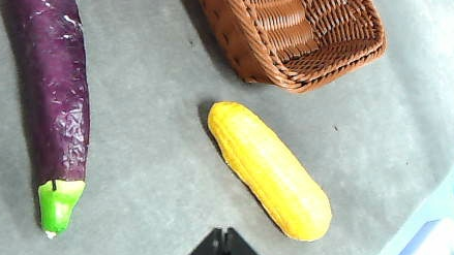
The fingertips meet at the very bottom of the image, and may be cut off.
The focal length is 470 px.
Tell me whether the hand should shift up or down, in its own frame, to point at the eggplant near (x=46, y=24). up
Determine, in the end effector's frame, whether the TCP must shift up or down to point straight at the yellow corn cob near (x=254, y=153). down
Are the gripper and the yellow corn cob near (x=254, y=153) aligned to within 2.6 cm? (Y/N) N
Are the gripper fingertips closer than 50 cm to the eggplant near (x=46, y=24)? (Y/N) Y
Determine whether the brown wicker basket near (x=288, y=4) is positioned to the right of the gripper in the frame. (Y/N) Y
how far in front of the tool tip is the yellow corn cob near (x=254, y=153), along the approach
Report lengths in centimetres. 21.1 cm
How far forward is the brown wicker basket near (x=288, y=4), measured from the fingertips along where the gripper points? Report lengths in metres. 0.386 m
